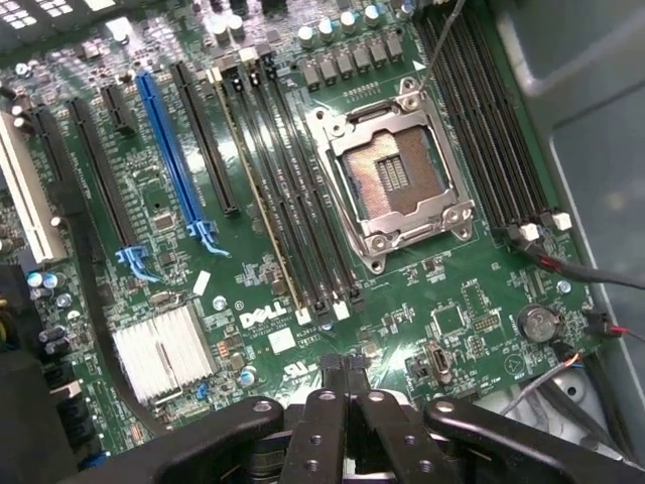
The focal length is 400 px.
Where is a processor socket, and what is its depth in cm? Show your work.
Pixel: (397, 189)
Endpoints: (366, 106), (418, 241)
Size in the image = √((418 - 366)² + (241 - 106)²) = 145 px
True size ≈ 8.4 cm
Distance from the camera = focal length · true size / size in the image = 400 · 8.4 / 145 = 23.2 cm
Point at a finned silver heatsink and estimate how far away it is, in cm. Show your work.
Pixel: (164, 353)
Endpoints: (125, 369), (203, 339)
Size in the image = √((203 - 125)² + (369 - 339)²) = 84 px
True size ≈ 4.6 cm
Distance from the camera = focal length · true size / size in the image = 400 · 4.6 / 84 = 21.9 cm
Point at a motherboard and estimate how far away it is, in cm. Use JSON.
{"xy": [249, 192], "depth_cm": 23.2}
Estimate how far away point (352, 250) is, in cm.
23.5
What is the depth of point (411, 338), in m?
0.235
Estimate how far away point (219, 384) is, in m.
0.230
